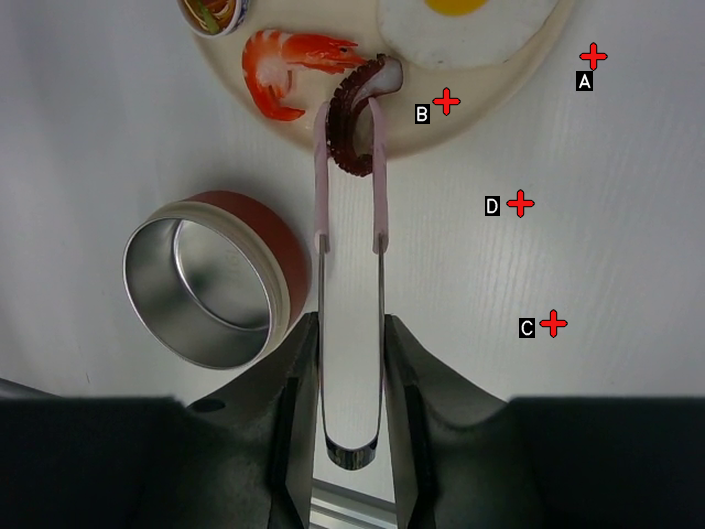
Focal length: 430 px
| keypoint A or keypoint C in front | Keypoint A. |
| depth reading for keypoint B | 22.0 cm. |
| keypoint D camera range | 23.6 cm. |
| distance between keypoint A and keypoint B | 6.9 cm. |
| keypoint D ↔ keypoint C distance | 7.8 cm. |
